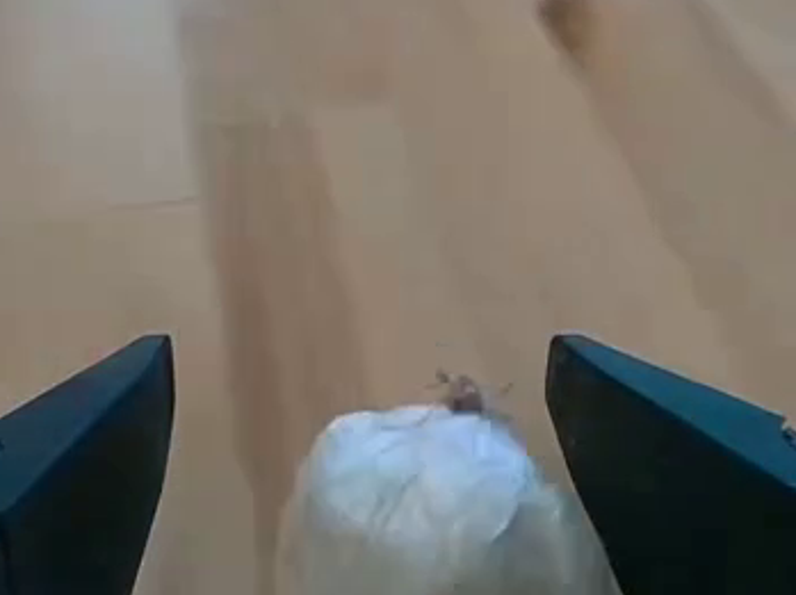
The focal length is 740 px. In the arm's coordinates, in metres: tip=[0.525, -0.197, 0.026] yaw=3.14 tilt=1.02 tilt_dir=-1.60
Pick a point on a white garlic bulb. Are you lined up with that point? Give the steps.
White garlic bulb: pixel (427, 543)
Spot straight below the gripper: (351, 440)
Gap right in the picture ≈ 0.004 m
Gap up in the picture ≈ -0.027 m
Picture right, in the arm's axes = (cos(yaw), sin(yaw)) = (cos(3.14), sin(3.14)) = (-1.000, 0.002)
Picture up, in the arm's axes = (-sin(yaw), cos(yaw)) = (-0.002, -1.000)
Move = gap right · picture right + gap up · picture up = 0.004 · (-1.000, 0.002) + (-0.027) · (-0.002, -1.000) = (-0.004, 0.027) m
Target = tip + move = (0.525, -0.197) + (-0.004, 0.027) = (0.521, -0.170) m
Distance to move = √((-0.004)² + 0.027²) = 0.027 m
Lined up (within 0.02 m)? 0.027 ≥ 0.02, so no
